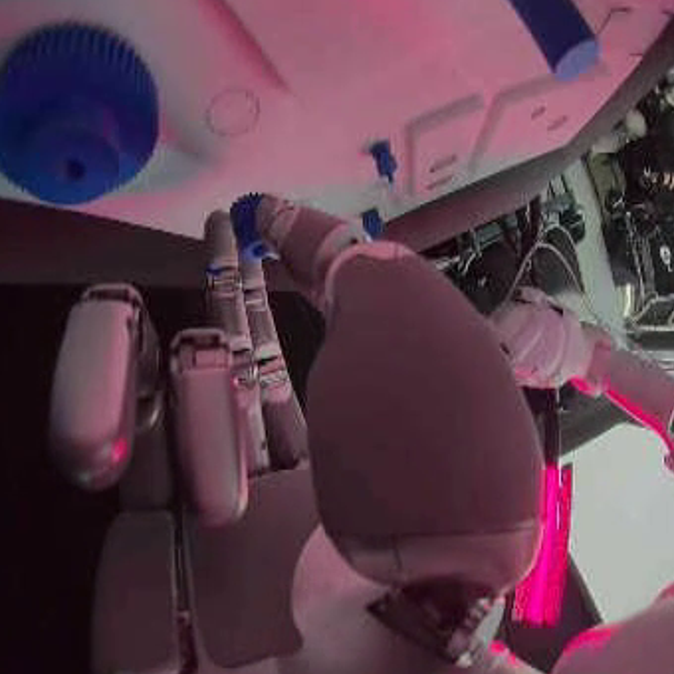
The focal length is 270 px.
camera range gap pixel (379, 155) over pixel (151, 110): 9.8 cm
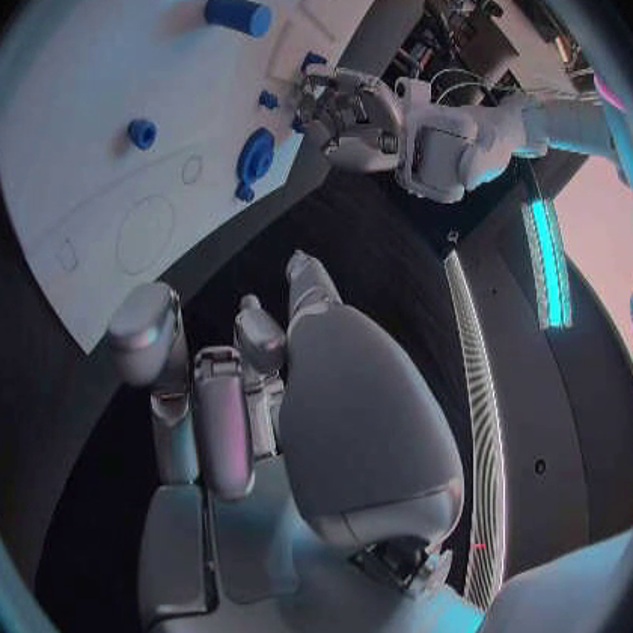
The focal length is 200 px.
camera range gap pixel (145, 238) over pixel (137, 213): 2.2 cm
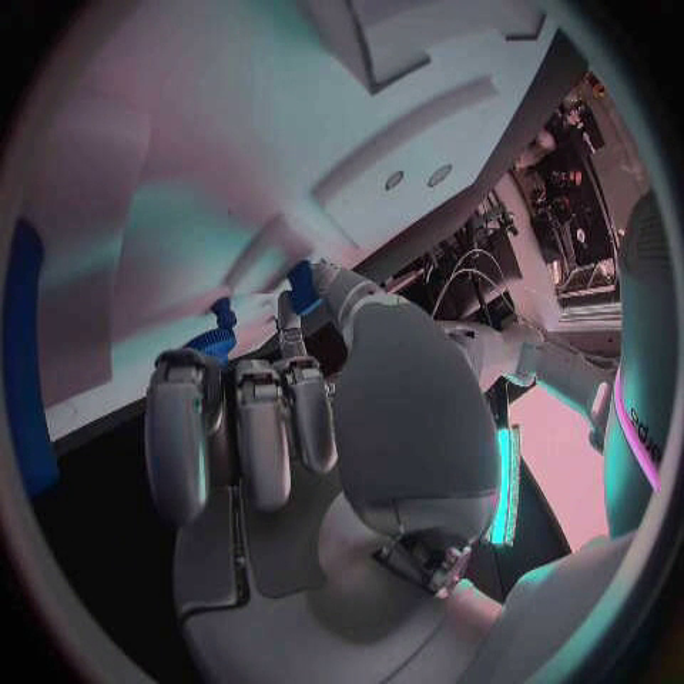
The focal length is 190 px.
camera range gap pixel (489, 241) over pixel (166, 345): 93.6 cm
